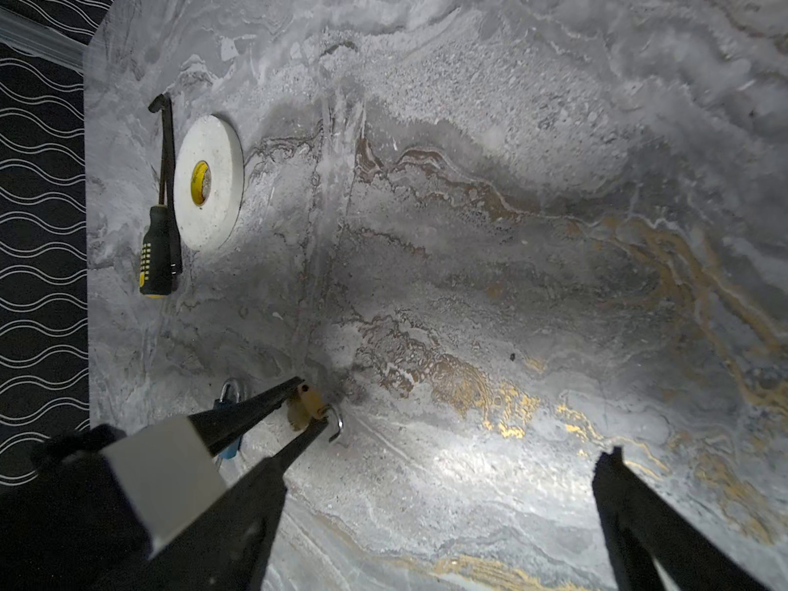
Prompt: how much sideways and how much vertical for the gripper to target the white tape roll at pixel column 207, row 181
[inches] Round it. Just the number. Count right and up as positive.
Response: [-9, +1]

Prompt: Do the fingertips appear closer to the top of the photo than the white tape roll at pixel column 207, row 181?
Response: no

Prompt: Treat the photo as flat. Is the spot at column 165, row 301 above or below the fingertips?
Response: above

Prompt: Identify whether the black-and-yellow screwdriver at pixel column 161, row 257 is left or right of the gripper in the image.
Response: left

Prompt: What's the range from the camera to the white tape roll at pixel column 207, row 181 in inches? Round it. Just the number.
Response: 13

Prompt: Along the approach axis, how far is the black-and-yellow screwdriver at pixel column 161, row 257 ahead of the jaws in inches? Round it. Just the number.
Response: 11

